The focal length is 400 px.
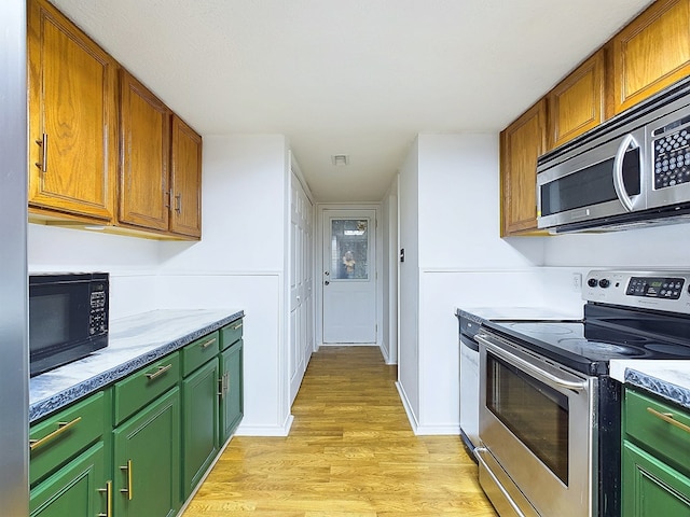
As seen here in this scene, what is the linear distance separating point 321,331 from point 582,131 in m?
4.42

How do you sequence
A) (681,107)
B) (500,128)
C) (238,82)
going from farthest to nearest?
(500,128) > (238,82) > (681,107)

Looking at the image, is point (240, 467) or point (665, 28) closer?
point (665, 28)

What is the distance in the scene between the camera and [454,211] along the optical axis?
2777 mm

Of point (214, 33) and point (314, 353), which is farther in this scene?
point (314, 353)

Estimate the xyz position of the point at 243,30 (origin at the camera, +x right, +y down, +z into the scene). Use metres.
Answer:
(-0.40, -0.90, 1.56)

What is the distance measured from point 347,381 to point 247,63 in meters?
3.05

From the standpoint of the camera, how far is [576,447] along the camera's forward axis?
4.16 feet

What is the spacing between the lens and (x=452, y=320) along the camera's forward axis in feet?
9.11

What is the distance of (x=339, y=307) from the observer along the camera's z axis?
575cm

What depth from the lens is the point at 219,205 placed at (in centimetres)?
283

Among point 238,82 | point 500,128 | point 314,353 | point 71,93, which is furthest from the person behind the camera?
point 314,353

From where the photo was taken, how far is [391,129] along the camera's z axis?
106 inches

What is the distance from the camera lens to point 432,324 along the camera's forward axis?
2.77 meters

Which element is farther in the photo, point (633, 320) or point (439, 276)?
point (439, 276)

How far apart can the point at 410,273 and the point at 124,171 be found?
2.08m

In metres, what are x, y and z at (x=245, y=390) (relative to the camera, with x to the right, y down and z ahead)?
(-0.70, 0.93, 2.79)

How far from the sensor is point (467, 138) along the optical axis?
9.13 feet

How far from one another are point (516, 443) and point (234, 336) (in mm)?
1731

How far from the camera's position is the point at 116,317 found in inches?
92.7

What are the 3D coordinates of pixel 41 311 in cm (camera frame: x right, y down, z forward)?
(-92, 16, 120)

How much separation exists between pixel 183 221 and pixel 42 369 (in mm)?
1476

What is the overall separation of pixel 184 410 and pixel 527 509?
1507 millimetres
